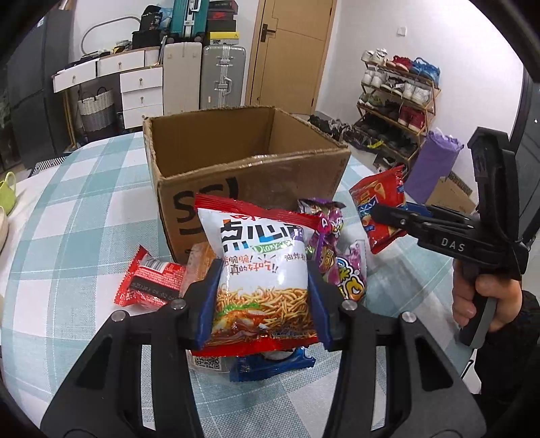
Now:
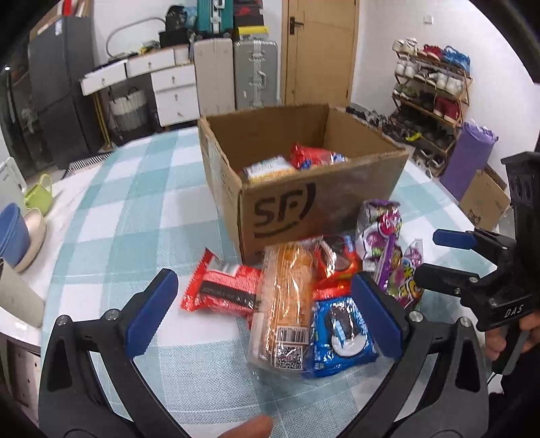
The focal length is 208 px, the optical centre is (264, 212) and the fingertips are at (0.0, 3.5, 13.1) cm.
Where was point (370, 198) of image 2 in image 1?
[307, 197]
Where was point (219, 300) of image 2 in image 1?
[146, 296]
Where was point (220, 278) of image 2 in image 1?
[148, 273]
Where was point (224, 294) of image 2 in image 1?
[151, 290]
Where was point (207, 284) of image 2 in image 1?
[136, 280]
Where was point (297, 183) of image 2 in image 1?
[217, 176]
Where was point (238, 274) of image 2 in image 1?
[165, 271]
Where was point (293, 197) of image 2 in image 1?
[214, 192]
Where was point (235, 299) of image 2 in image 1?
[160, 294]
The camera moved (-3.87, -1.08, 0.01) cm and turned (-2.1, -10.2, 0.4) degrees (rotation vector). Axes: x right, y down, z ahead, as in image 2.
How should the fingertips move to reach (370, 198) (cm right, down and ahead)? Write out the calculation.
In image 1: (307, 197)
Lens distortion: too large to triangulate
Estimated depth ≈ 24.0 cm
Right of the camera ≈ 13.5 cm
Down from the camera ≈ -1.8 cm
Offset = (right, down, depth) - fingertips = (13.5, -1.8, 24.0) - (0.0, 3.5, 13.1) = (13.5, -5.3, 10.9) cm
Would closing now pinch that exact spot? no
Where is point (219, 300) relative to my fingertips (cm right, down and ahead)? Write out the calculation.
In image 1: (146, 296)
Lens distortion: too large to triangulate
Estimated depth ≈ 18.2 cm
Right of the camera ≈ -4.2 cm
Down from the camera ≈ 8.4 cm
Offset = (right, down, depth) - fingertips = (-4.2, 8.4, 18.2) - (0.0, 3.5, 13.1) = (-4.2, 4.9, 5.1) cm
Would closing now pinch that exact spot? no
